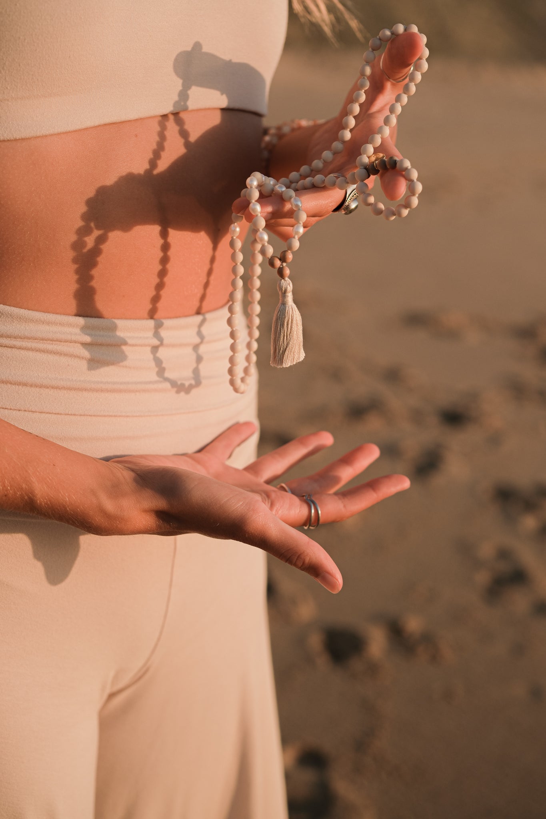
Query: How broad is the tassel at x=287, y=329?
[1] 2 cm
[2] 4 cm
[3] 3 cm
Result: 1
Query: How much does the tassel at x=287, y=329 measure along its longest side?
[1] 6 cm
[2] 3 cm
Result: 1
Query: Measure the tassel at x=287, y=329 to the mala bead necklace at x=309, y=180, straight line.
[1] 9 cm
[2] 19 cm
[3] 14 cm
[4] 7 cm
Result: 1
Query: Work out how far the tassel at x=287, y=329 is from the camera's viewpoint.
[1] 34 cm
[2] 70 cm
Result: 2
